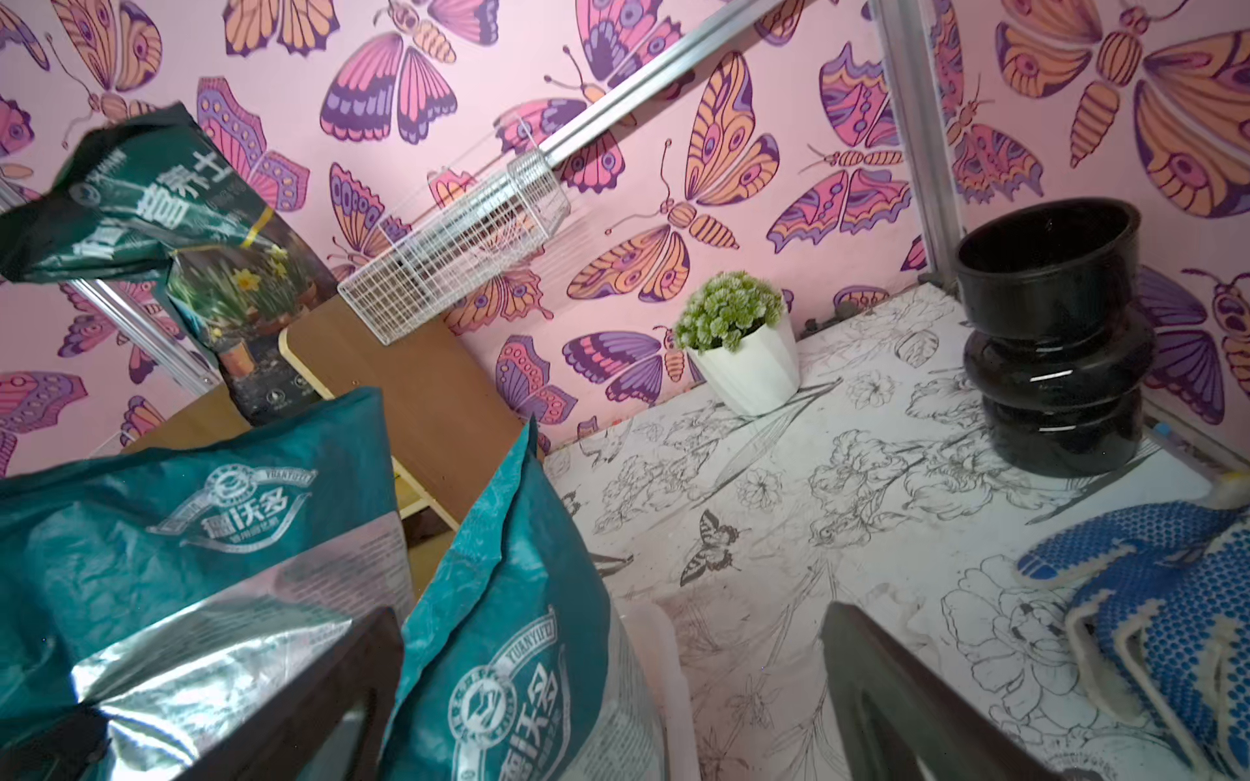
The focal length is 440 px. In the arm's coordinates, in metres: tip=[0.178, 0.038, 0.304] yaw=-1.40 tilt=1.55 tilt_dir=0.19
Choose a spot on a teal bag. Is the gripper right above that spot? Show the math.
Teal bag: at (523, 698)
Going straight down, the gripper lands: below the image
Offset right in the image ≈ -0.072 m
Offset up in the image ≈ 0.031 m
Image right, in the arm's axes = (cos(yaw), sin(yaw)) = (cos(-1.40), sin(-1.40)) = (0.170, -0.985)
Image up, in the arm's axes = (-sin(yaw), cos(yaw)) = (0.985, 0.170)
Move = offset right × image right + offset up × image up = -0.072 × (0.170, -0.985) + 0.031 × (0.985, 0.170) = (0.018, 0.076) m
Goal = tip + move = (0.178, 0.038) + (0.018, 0.076) = (0.196, 0.114) m
Length of the move = √(0.018² + 0.076²) = 0.078 m
Lined up (within 0.02 m)? 0.078 ≥ 0.02, so no
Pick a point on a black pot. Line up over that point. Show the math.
Black pot: at (1043, 283)
Going straight down, the gripper lands: below the image
Offset right in the image ≈ 0.236 m
Offset up in the image ≈ 0.215 m
Image right, in the arm's axes = (cos(yaw), sin(yaw)) = (cos(-1.40), sin(-1.40)) = (0.170, -0.985)
Image up, in the arm's axes = (-sin(yaw), cos(yaw)) = (0.985, 0.170)
Move = offset right × image right + offset up × image up = 0.236 × (0.170, -0.985) + 0.215 × (0.985, 0.170) = (0.252, -0.196) m
Goal = tip + move = (0.178, 0.038) + (0.252, -0.196) = (0.430, -0.158) m
Length of the move = √(0.252² + (-0.196)²) = 0.319 m
Already lined up (within 0.02 m)? 0.319 ≥ 0.02, so no
